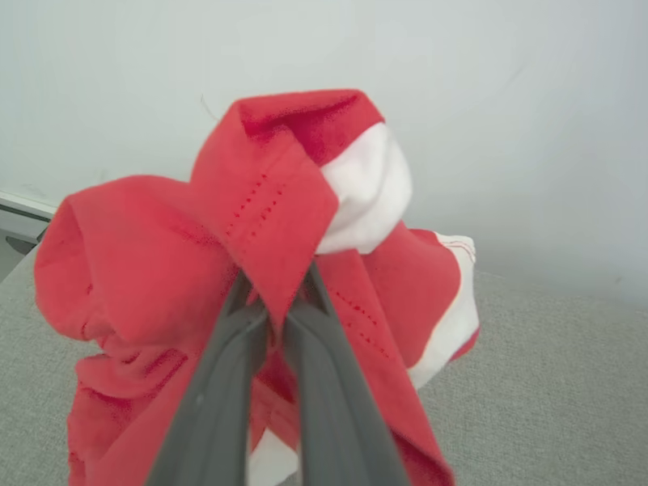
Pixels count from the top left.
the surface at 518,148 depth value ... 0.394 meters
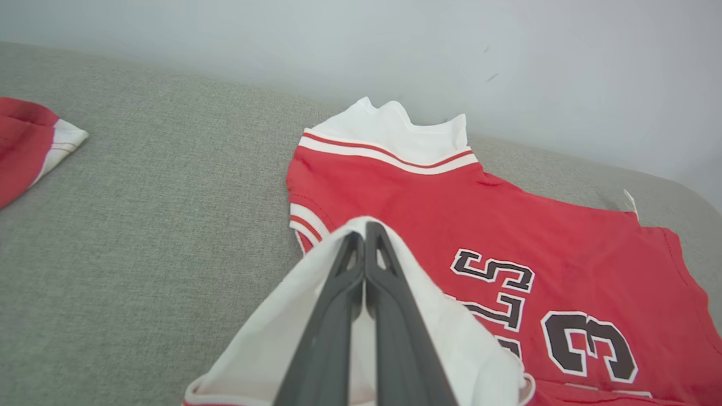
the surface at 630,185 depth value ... 0.359 meters
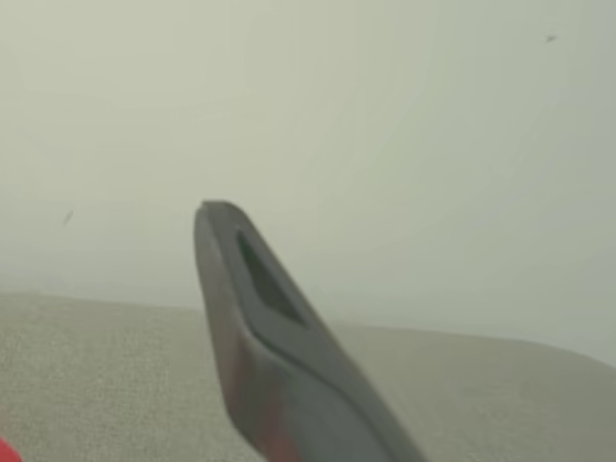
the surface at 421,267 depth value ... 0.724 meters
